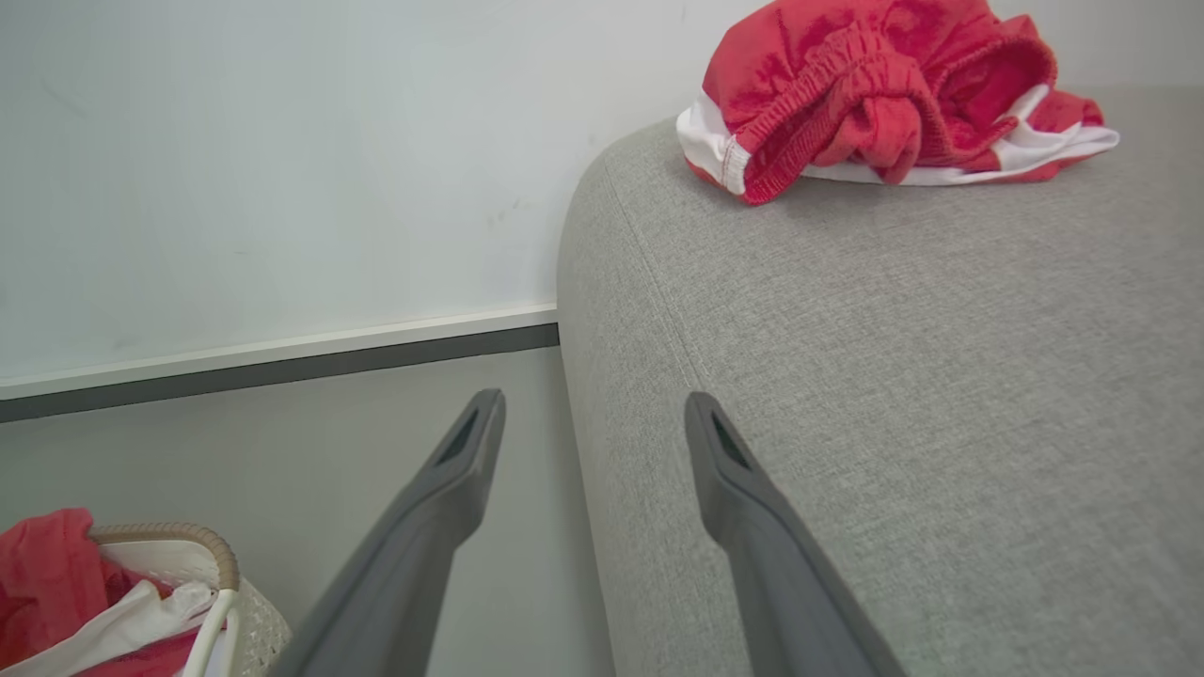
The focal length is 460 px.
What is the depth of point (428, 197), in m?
0.490
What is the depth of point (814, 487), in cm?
13.5
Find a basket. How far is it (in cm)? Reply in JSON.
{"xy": [173, 551], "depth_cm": 32.1}
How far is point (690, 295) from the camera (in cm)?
20.2
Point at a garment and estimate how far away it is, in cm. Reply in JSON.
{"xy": [867, 90], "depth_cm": 16.4}
